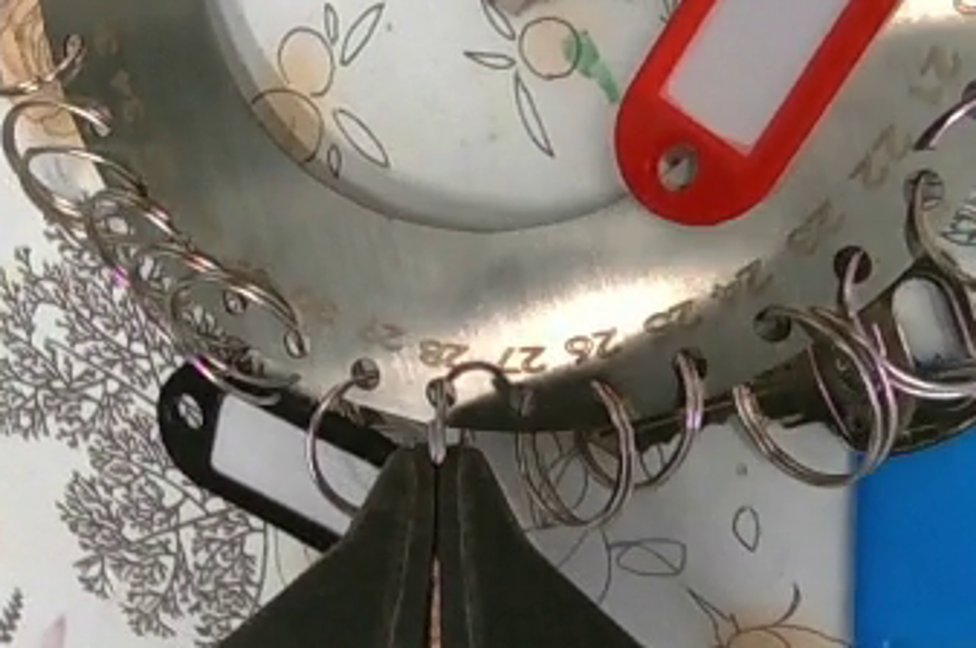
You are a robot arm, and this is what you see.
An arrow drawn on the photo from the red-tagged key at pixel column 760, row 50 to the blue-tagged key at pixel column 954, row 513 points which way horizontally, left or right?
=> right
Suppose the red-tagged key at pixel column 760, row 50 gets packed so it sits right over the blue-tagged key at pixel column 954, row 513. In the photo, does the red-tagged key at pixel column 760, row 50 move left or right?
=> right
